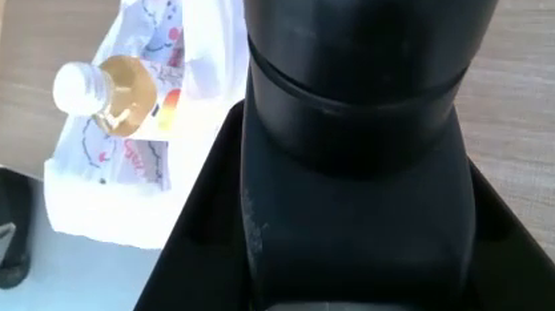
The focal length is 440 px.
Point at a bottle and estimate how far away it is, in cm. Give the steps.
Location: (121, 91)
Edge pixels: (107, 132), (123, 56)
Apparent size = sqrt((123 - 107)^2 + (132 - 56)^2) = 78 px
Physical size ≈ 6.5 cm
Depth = focal length * physical size / apparent size = 440 * 6.5 / 78 = 36.7 cm
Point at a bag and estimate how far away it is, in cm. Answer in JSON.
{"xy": [119, 180], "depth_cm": 48.7}
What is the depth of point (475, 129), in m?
0.343
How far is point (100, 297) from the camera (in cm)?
162.4
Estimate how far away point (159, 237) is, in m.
0.380
